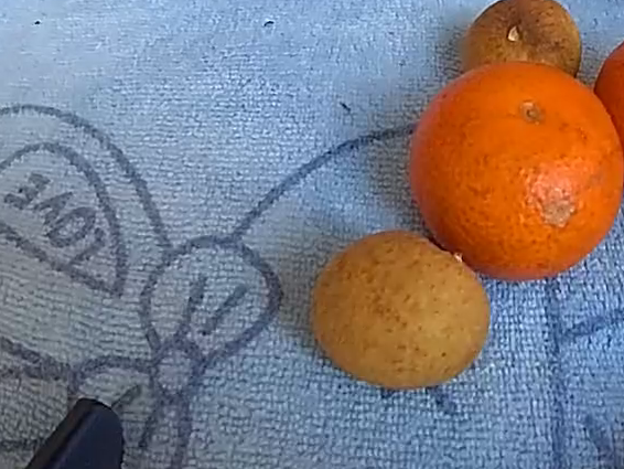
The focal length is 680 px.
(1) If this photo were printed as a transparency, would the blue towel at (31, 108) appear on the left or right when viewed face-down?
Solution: Right.
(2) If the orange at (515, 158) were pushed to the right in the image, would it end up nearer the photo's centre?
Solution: No.
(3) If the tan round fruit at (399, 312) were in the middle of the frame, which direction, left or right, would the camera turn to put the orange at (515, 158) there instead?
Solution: Right.
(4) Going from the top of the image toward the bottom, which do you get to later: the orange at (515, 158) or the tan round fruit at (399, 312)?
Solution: The tan round fruit.
